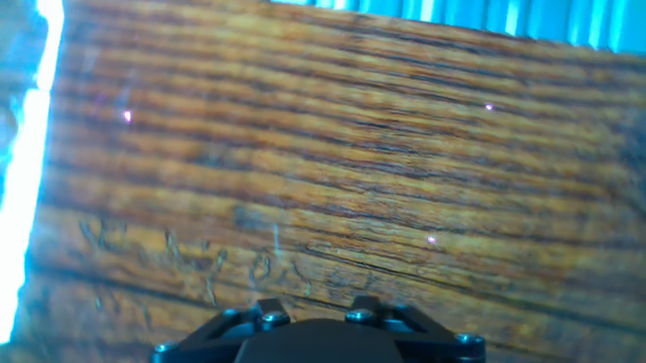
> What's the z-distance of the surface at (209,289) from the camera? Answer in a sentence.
Seen from the camera, the surface at (209,289) lies at a depth of 42.4 centimetres.
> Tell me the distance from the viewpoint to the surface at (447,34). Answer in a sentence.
From the lens, the surface at (447,34) is about 42.1 centimetres away.
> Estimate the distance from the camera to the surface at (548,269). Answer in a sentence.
Measured from the camera, the surface at (548,269) is 43.6 centimetres away.
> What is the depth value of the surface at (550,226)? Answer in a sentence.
Seen from the camera, the surface at (550,226) lies at a depth of 43.3 centimetres.
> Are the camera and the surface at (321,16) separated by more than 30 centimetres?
Yes.
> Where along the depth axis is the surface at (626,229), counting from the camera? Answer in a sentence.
The surface at (626,229) lies at roughly 43.7 centimetres from the camera.
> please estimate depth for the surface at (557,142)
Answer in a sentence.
Seen from the camera, the surface at (557,142) lies at a depth of 43.0 centimetres.
